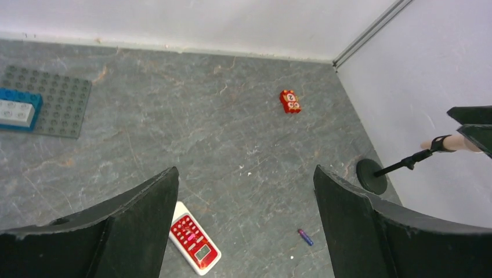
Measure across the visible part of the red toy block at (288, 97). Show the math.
True size ~ 7.4 cm
Edges: (286, 89), (293, 113)
Size in pixels = sqrt((293 - 286)**2 + (113 - 89)**2) = 25 px
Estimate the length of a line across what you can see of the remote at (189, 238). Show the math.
True size ~ 5.3 cm
Edges: (178, 248), (202, 229)
Size in pixels = sqrt((202 - 178)**2 + (248 - 229)**2) = 31 px
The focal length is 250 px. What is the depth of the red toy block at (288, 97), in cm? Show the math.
Depth = focal length * true size / size in pixels = 250 * 7.4 / 25 = 74.0 cm
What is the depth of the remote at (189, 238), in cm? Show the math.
Depth = focal length * true size / size in pixels = 250 * 5.3 / 31 = 42.7 cm
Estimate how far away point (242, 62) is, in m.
0.735
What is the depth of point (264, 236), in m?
0.531
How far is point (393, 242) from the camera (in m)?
0.071
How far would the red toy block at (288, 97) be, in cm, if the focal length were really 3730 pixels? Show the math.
Depth = focal length * true size / size in pixels = 3730 * 7.4 / 25 = 1104.1 cm
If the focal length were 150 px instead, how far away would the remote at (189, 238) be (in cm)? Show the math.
Depth = focal length * true size / size in pixels = 150 * 5.3 / 31 = 25.6 cm
